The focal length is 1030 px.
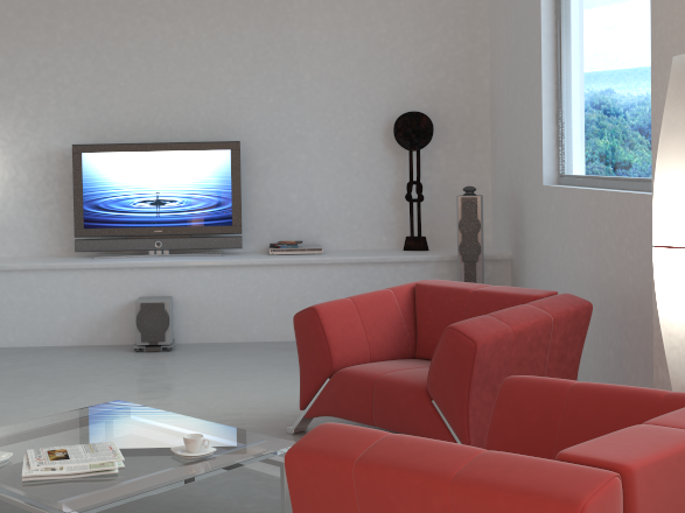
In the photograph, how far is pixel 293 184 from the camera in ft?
28.1

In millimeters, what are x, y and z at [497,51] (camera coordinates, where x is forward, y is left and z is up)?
(8352, -1239, 1643)

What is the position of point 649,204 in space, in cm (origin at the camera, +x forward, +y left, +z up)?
(541, -155, 27)

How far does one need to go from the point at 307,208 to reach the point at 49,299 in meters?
2.23

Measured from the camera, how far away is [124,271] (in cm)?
792

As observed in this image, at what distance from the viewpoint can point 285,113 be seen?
8514 mm

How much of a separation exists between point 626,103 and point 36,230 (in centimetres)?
483

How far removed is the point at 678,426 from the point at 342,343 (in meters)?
2.63

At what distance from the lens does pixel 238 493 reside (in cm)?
441

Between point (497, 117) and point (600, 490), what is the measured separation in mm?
6414

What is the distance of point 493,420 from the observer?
3490mm

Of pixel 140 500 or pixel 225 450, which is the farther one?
pixel 140 500

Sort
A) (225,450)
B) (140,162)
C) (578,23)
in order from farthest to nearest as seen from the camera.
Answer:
(140,162) > (578,23) > (225,450)

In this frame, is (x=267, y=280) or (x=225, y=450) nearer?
(x=225, y=450)

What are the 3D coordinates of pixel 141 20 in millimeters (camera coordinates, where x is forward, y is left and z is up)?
(8329, 1650, 1946)

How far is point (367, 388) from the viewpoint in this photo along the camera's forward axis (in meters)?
4.92

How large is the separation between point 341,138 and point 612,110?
2.83 meters

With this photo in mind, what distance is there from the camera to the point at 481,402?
4610mm

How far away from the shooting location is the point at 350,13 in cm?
849

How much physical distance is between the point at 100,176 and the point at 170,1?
1562mm

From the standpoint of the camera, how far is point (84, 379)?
22.0ft

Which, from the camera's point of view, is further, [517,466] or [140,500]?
[140,500]

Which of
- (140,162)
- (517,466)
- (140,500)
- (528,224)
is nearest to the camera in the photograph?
(517,466)
